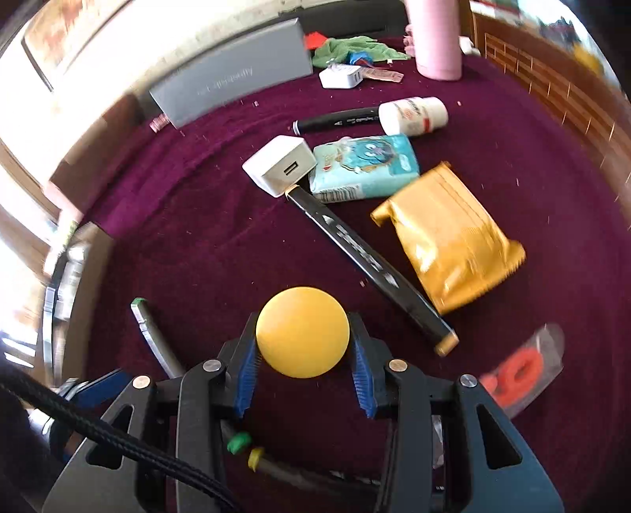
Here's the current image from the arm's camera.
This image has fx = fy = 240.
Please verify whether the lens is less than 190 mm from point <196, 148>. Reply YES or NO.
NO
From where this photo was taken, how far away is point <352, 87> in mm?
248
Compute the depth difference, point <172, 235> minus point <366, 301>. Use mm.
85
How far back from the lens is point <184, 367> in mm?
137
